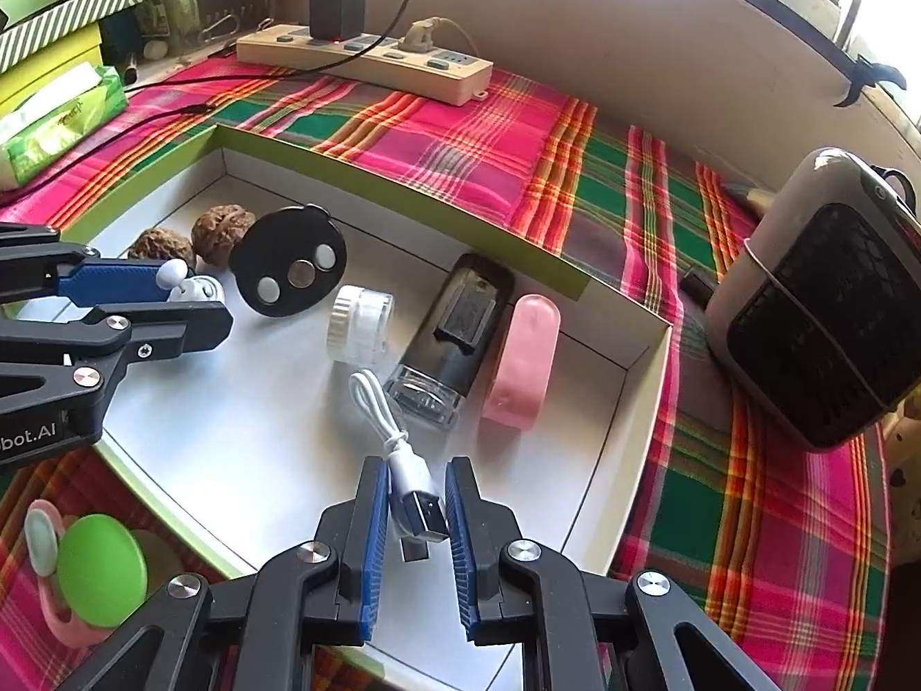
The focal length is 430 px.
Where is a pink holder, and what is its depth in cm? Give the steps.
Pixel: (520, 381)
Edge pixels: (500, 353), (551, 369)
Size in pixels = √((551 - 500)² + (369 - 353)²) = 53 px
Physical size ≈ 1.8 cm
Distance = focal length · physical size / size in pixels = 430 · 1.8 / 53 = 14.6 cm
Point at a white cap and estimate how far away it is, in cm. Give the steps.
Pixel: (359, 313)
Edge pixels: (351, 364), (366, 288)
Size in pixels = √((366 - 351)² + (364 - 288)²) = 77 px
Physical size ≈ 2.6 cm
Distance = focal length · physical size / size in pixels = 430 · 2.6 / 77 = 14.5 cm
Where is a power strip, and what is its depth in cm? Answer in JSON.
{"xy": [447, 76], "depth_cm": 27.1}
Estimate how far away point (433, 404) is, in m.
0.13
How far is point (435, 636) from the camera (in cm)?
10.9
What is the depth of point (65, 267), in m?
0.11
